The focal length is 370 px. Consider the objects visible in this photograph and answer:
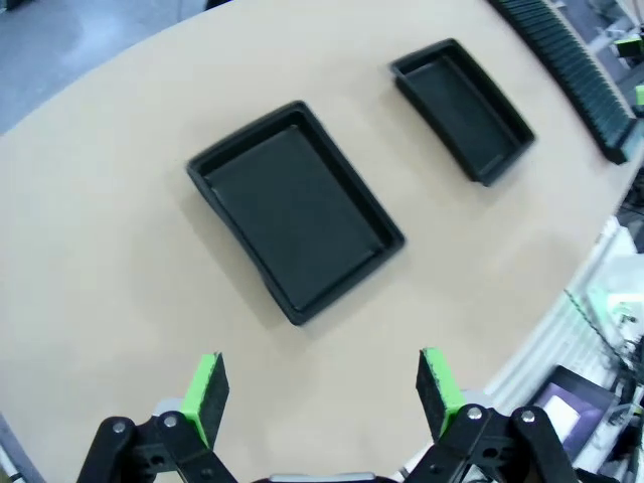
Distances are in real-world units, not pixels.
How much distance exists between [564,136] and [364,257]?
0.417 meters

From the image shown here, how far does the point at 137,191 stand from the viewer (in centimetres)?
33.4

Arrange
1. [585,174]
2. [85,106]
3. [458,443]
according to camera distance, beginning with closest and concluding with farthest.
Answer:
1. [458,443]
2. [85,106]
3. [585,174]

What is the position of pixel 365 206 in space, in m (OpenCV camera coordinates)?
(0.044, -0.040, 0.364)

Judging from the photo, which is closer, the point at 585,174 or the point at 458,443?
the point at 458,443

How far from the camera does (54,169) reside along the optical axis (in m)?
0.316

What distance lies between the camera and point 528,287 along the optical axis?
1.360 feet

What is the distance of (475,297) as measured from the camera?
39.4cm

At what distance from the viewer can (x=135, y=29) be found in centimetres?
132.4

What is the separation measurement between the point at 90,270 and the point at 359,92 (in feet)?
1.180

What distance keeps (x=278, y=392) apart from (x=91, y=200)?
0.272m

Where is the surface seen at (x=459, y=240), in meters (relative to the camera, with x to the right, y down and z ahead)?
(0.159, -0.006, 0.401)

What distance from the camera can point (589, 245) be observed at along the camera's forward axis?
0.456 meters

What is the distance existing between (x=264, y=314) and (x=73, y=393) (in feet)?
0.714

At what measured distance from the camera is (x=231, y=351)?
12.89 inches

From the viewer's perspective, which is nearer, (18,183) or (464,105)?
(18,183)

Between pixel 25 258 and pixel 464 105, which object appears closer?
pixel 25 258

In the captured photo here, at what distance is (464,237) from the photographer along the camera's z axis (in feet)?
1.325

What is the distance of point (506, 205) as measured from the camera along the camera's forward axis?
427 mm

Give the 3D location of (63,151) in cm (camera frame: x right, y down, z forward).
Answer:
(-28.7, -10.5, 32.2)

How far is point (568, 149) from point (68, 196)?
2.276 feet

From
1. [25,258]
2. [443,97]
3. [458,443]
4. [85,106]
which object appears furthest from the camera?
[443,97]

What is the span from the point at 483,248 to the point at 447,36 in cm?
32.4
